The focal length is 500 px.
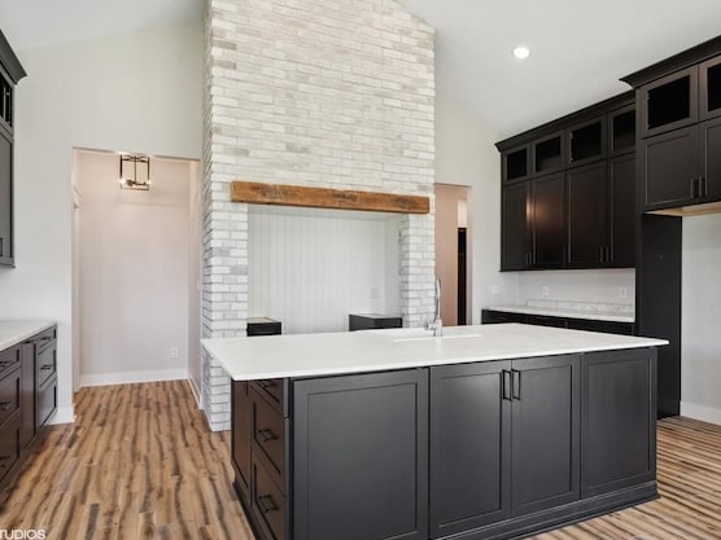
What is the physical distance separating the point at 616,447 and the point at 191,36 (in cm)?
468

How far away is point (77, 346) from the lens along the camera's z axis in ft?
17.1

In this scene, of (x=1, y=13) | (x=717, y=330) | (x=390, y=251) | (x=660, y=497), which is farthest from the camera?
(x=390, y=251)

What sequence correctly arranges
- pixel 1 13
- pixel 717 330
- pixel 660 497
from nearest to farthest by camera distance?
pixel 660 497 → pixel 1 13 → pixel 717 330

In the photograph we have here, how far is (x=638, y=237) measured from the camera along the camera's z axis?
13.8 feet

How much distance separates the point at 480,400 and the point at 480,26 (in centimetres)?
375

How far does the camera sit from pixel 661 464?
327 centimetres

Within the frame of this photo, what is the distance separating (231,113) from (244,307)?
1607 millimetres

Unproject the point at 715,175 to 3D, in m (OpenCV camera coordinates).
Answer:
(2.49, -0.66, 3.56)

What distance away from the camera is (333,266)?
527cm

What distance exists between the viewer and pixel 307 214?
4946 millimetres

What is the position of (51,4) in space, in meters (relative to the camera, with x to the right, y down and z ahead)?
(-2.24, -1.92, 3.59)

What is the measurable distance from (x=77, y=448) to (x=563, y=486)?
3.24 metres

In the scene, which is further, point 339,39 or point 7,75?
point 339,39

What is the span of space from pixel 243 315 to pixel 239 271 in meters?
0.37

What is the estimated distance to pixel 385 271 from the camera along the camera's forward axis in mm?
5446

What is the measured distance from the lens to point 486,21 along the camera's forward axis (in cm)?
454

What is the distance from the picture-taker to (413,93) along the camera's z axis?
486 centimetres

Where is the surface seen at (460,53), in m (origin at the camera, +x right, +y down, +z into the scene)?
(1.03, -2.22, 5.15)

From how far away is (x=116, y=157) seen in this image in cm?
579

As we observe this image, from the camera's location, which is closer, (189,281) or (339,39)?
(339,39)

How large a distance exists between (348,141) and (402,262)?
1.26m

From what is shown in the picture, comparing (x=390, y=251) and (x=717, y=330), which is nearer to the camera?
(x=717, y=330)
